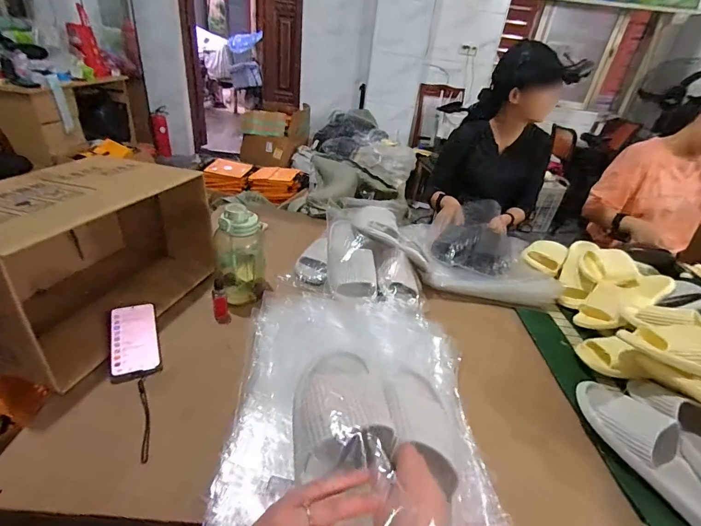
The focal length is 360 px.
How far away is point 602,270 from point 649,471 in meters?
0.520

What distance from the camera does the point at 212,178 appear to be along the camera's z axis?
2324mm

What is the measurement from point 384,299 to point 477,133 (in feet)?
3.174

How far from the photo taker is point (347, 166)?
65.32 inches

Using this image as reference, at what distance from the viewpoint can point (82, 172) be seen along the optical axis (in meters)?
0.732

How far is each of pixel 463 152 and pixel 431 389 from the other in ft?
3.927

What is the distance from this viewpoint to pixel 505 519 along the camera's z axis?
18.58 inches

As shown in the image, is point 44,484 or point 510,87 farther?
point 510,87

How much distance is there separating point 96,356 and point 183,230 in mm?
306

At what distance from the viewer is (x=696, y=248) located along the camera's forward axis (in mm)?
1534

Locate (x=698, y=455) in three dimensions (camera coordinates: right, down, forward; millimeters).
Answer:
(559, 310, 574)

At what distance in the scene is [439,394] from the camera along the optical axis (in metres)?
0.551

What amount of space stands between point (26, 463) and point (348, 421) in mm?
438

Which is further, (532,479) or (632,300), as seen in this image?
(632,300)

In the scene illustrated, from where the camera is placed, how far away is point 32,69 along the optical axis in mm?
2076

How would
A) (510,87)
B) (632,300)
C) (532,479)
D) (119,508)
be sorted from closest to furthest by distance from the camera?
(119,508)
(532,479)
(632,300)
(510,87)

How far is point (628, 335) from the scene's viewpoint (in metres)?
0.680

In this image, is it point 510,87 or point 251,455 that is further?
point 510,87

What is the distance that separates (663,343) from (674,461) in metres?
0.191

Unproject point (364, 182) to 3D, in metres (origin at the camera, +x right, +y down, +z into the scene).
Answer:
(0.060, -0.357, 1.587)

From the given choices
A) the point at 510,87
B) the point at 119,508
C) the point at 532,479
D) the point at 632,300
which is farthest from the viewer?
the point at 510,87

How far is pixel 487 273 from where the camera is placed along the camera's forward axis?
3.171ft

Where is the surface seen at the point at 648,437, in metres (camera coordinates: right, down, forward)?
(0.469, 0.275, 0.562)
